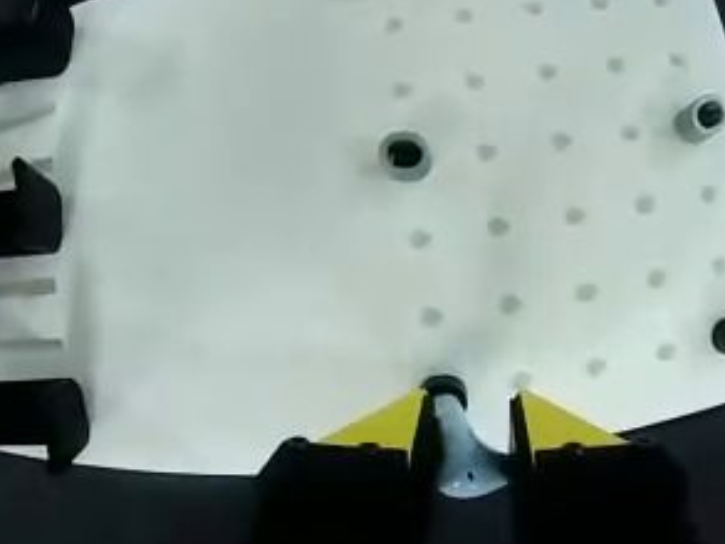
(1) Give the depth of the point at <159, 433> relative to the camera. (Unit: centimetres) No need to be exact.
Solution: ~15 cm
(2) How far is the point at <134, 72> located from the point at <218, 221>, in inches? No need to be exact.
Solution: ~2 in
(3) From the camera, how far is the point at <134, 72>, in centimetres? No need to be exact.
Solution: ~15 cm
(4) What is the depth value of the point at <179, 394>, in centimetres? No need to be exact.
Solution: ~14 cm
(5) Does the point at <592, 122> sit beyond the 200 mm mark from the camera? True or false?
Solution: false
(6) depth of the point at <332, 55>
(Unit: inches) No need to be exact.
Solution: ~5 in
